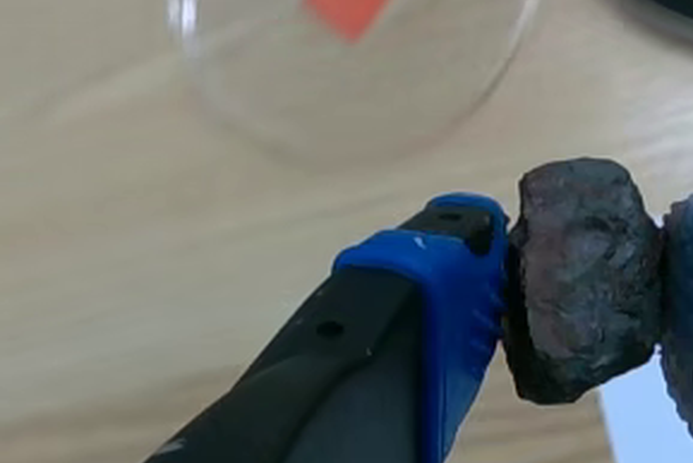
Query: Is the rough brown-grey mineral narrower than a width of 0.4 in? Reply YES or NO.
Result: NO
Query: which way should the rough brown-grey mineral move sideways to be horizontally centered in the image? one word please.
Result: left
